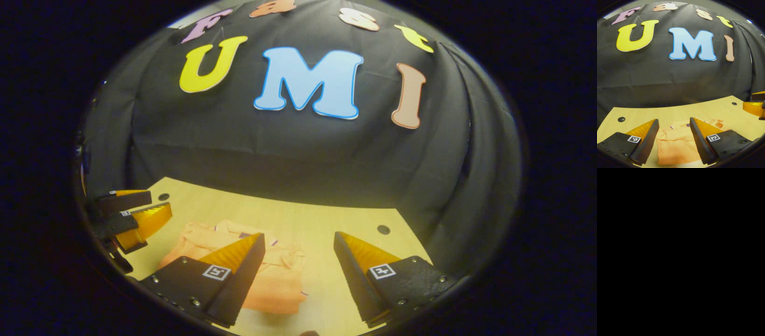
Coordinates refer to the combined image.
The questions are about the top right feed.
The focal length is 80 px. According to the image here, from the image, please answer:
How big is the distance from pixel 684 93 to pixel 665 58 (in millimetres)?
322

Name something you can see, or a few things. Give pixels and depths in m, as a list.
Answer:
- table [675, 112]: 0.465 m

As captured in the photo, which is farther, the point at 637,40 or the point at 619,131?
the point at 637,40

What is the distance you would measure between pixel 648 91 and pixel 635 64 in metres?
0.245

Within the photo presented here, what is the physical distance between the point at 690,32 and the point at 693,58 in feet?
0.802

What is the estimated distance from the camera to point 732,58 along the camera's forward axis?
0.564 m

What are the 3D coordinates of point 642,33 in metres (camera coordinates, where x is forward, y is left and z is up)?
(0.366, 0.265, 0.420)

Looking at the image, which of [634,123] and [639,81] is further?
[639,81]

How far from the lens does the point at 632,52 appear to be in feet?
1.287

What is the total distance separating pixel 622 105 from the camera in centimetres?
47.0

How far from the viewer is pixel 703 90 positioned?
23.47 inches

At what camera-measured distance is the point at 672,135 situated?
272 mm

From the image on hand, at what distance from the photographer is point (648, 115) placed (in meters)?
0.405

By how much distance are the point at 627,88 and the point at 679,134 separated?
0.492 m

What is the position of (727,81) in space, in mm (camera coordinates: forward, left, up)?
(634, -464, 35)

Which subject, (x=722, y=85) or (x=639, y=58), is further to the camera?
(x=722, y=85)

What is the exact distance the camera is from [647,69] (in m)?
0.456

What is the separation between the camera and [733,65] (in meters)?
0.603
